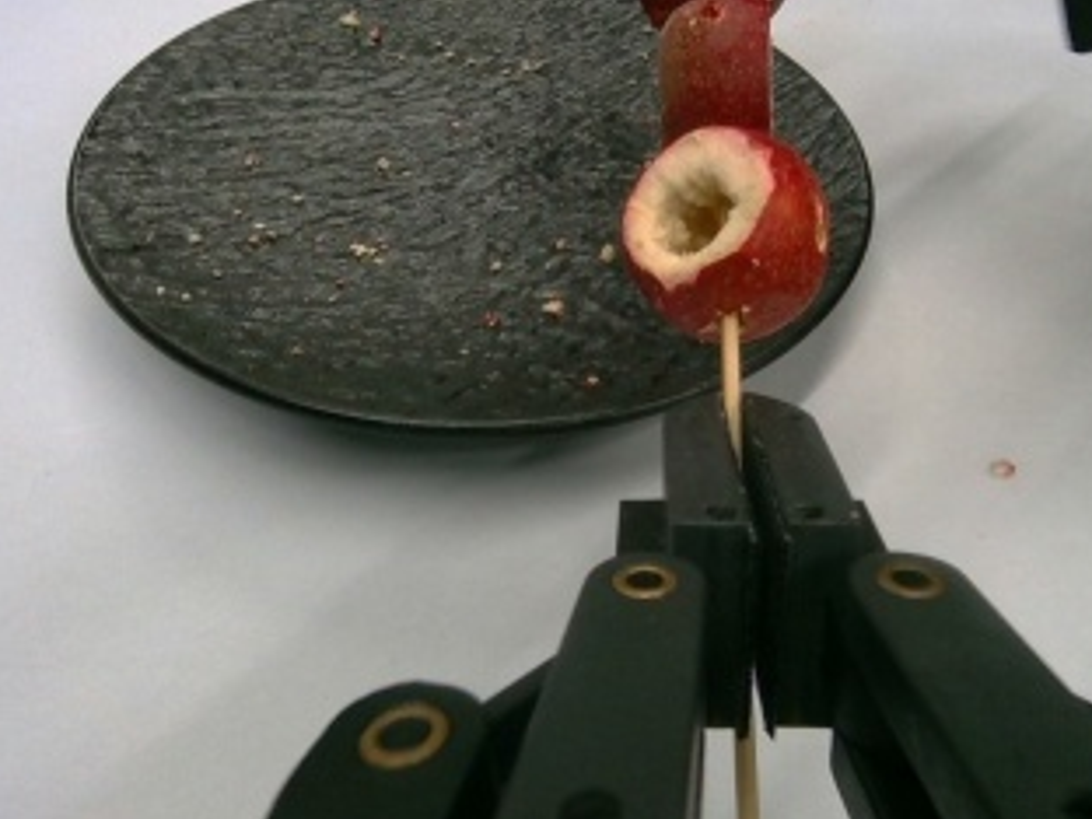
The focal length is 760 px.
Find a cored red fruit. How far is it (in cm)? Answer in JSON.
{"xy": [722, 215], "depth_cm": 9.3}
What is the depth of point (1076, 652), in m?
0.158
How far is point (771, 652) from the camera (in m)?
0.079
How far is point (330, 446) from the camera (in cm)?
17.0
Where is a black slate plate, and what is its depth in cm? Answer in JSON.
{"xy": [351, 176], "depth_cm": 21.1}
